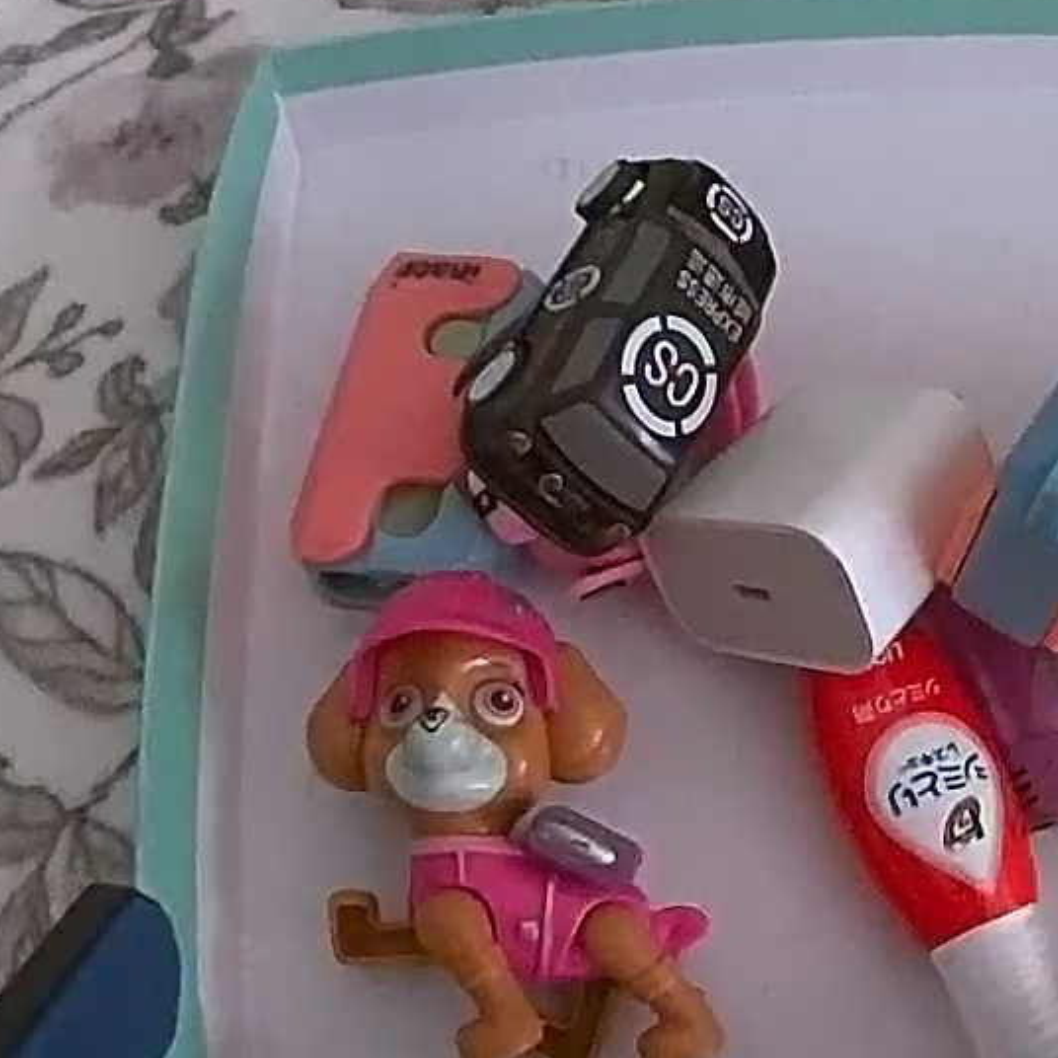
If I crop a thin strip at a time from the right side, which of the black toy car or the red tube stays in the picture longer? the black toy car
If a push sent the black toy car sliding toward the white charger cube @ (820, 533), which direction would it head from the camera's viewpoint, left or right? right
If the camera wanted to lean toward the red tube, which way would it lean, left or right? right
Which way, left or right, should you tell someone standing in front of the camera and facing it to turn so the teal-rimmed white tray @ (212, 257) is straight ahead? right
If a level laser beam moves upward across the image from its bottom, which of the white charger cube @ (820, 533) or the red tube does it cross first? the red tube
